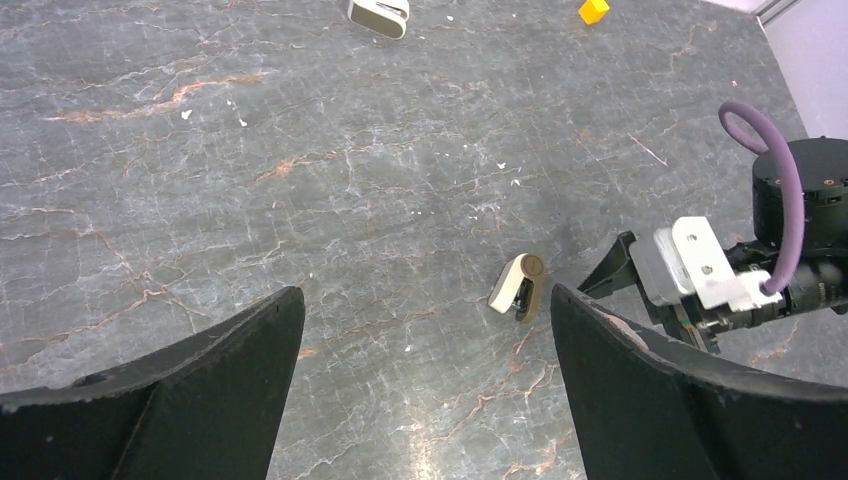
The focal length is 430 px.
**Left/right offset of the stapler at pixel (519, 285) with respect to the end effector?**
Right: 0.088 m.

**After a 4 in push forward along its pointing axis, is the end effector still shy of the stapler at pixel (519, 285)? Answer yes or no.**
Yes.

